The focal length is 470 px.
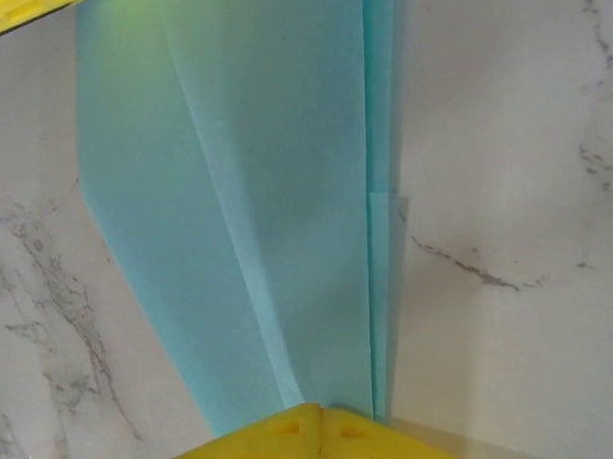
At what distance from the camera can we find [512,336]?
72mm

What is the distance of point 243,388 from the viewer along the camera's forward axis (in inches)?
4.24

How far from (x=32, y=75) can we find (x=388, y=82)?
123 mm

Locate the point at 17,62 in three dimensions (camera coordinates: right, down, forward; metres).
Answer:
(-0.093, -0.054, 0.155)

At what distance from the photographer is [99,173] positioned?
0.437 feet

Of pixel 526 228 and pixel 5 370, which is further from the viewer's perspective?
pixel 5 370

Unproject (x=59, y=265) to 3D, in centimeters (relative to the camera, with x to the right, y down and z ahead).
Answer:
(-7.8, 1.1, 14.8)

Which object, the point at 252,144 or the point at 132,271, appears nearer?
the point at 252,144

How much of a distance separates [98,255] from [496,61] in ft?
0.375

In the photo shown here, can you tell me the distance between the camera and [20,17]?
0.105 meters

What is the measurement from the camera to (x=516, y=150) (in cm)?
7.1

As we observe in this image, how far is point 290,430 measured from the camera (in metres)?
0.080

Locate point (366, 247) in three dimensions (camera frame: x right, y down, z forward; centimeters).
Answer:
(1.1, 0.3, 8.7)

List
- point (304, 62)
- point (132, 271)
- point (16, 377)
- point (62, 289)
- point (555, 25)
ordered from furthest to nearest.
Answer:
1. point (16, 377)
2. point (62, 289)
3. point (132, 271)
4. point (304, 62)
5. point (555, 25)

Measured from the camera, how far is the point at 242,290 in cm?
10.6

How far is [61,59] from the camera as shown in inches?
5.53

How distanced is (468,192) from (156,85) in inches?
3.26

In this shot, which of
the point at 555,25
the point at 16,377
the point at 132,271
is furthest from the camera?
the point at 16,377

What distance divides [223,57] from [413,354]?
7.4cm

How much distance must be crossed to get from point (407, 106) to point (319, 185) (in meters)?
0.022

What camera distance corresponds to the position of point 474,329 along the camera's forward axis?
2.98 inches

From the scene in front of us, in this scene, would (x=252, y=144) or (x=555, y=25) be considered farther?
(x=252, y=144)
